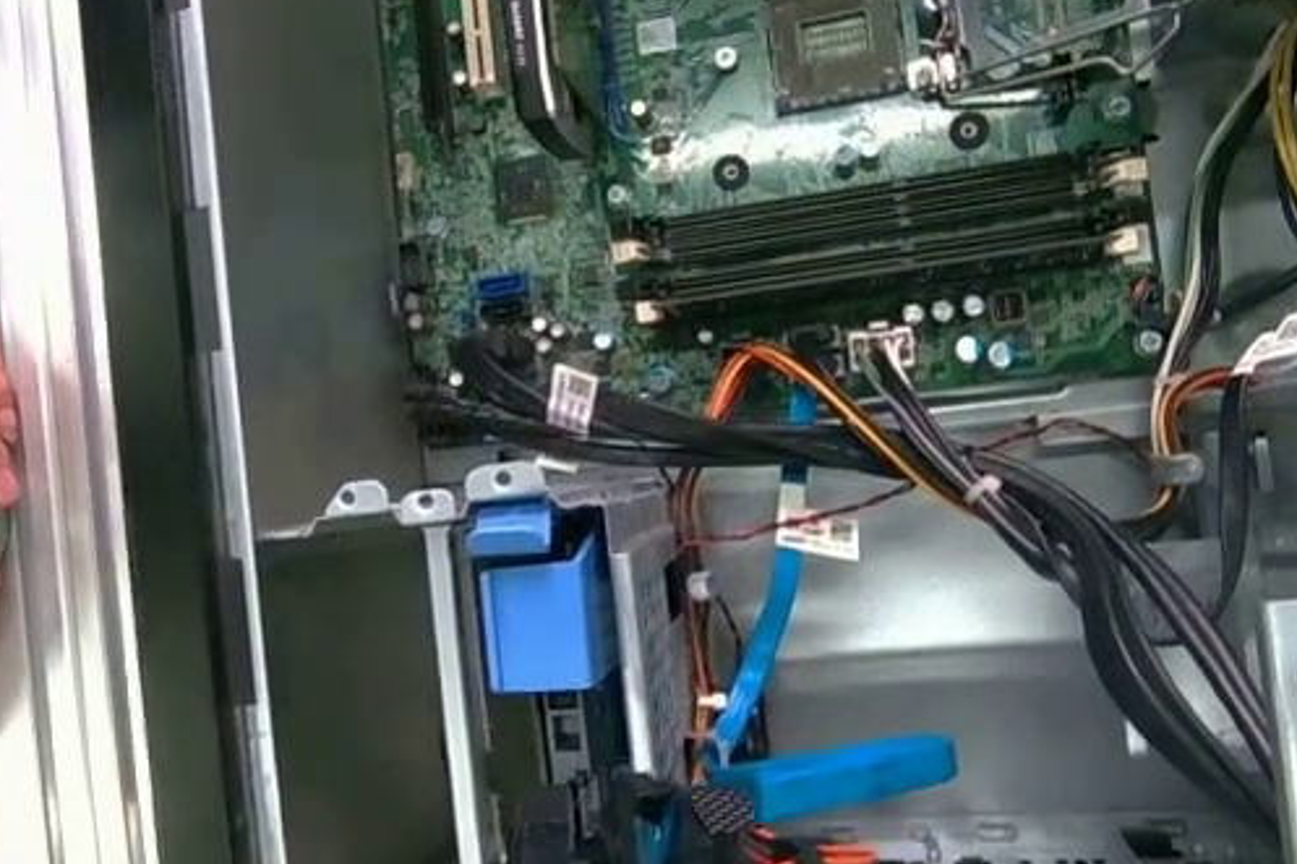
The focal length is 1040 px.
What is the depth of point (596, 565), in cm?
22.0
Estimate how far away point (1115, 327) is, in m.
0.313
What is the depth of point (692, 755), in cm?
27.5
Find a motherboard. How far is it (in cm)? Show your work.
Location: (784, 71)
Endpoints: (390, 103), (1152, 103)
Size in pixels = 1152 - 390 = 762 px
Physical size ≈ 25.3 cm
Distance = focal length × physical size / size in pixels = 1040 × 25.3 / 762 = 34.5 cm
